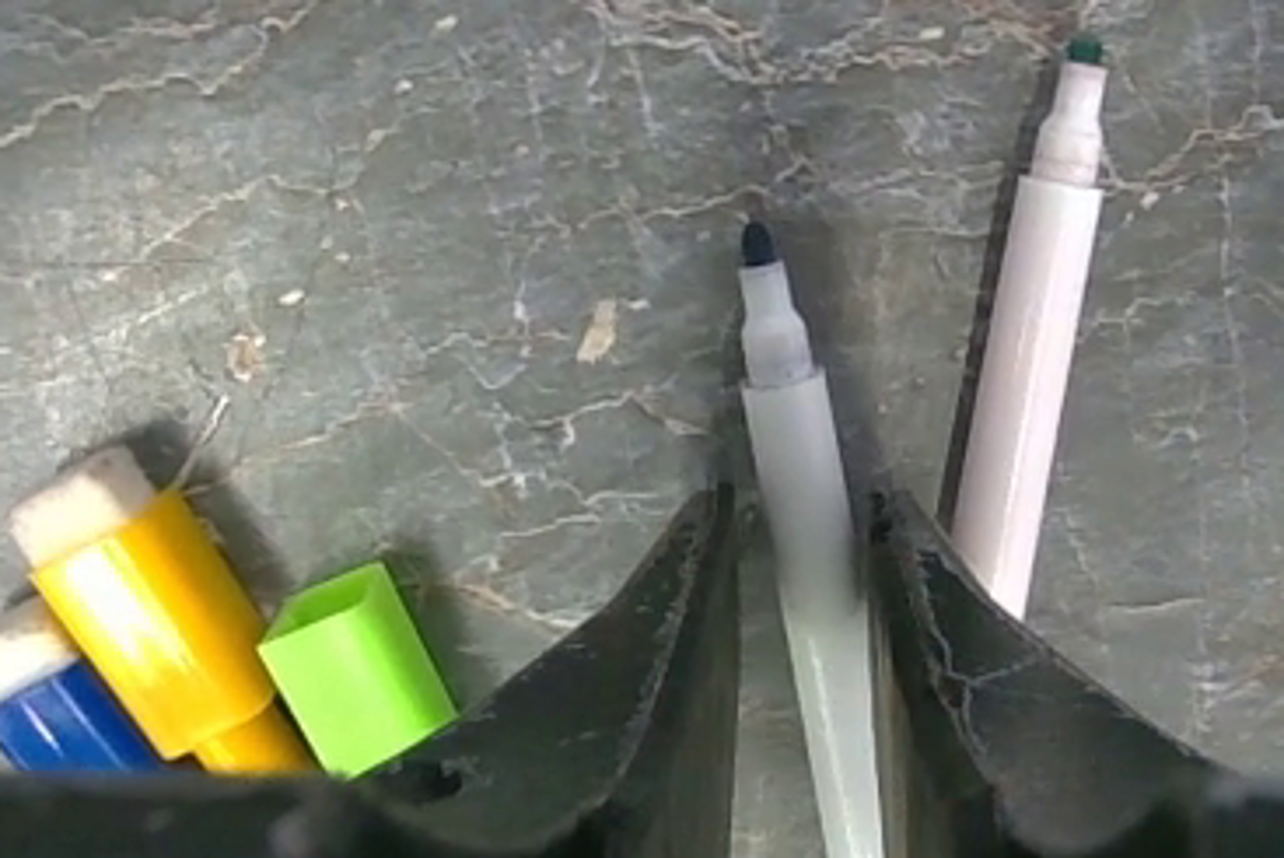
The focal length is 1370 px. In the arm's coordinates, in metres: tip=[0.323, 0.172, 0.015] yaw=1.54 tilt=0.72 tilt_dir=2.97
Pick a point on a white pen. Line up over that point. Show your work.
White pen: pixel (788, 393)
Spot straight below the gripper: (804, 537)
Offset right in the picture ≈ -0.002 m
Offset up in the picture ≈ 0.017 m
Picture right, in the arm's axes = (cos(yaw), sin(yaw)) = (cos(1.54), sin(1.54)) = (0.031, 1.000)
Picture up, in the arm's axes = (-sin(yaw), cos(yaw)) = (-1.000, 0.031)
Move = offset right * picture right + offset up * picture up = -0.002 * (0.031, 1.000) + 0.017 * (-1.000, 0.031) = (-0.017, -0.001) m
New position = tip + move = (0.323, 0.172) + (-0.017, -0.001) = (0.306, 0.171) m
Distance to move = sqrt((-0.017)^2 + (-0.001)^2) = 0.017 m
Lined up before moving (within 0.02 m)? 0.017 < 0.02, so yes
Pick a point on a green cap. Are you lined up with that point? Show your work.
Green cap: pixel (344, 656)
Spot straight below the gripper: (804, 537)
Offset right in the picture ≈ -0.048 m
Offset up in the picture ≈ -0.008 m
Picture right, in the arm's axes = (cos(yaw), sin(yaw)) = (cos(1.54), sin(1.54)) = (0.031, 1.000)
Picture up, in the arm's axes = (-sin(yaw), cos(yaw)) = (-1.000, 0.031)
Move = offset right * picture right + offset up * picture up = -0.048 * (0.031, 1.000) + (-0.008) * (-1.000, 0.031) = (0.007, -0.048) m
New position = tip + move = (0.323, 0.172) + (0.007, -0.048) = (0.330, 0.124) m
Distance to move = sqrt(0.007^2 + (-0.048)^2) = 0.049 m
Lined up (within 0.02 m)? 0.049 >= 0.02, so no
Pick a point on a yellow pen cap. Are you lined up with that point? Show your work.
Yellow pen cap: pixel (117, 551)
Spot straight below the gripper: (804, 537)
Offset right in the picture ≈ -0.068 m
Offset up in the picture ≈ 0.004 m
Picture right, in the arm's axes = (cos(yaw), sin(yaw)) = (cos(1.54), sin(1.54)) = (0.031, 1.000)
Picture up, in the arm's axes = (-sin(yaw), cos(yaw)) = (-1.000, 0.031)
Move = offset right * picture right + offset up * picture up = -0.068 * (0.031, 1.000) + 0.004 * (-1.000, 0.031) = (-0.006, -0.068) m
New position = tip + move = (0.323, 0.172) + (-0.006, -0.068) = (0.317, 0.104) m
Distance to move = sqrt((-0.006)^2 + (-0.068)^2) = 0.068 m
Lined up (within 0.02 m)? 0.068 >= 0.02, so no
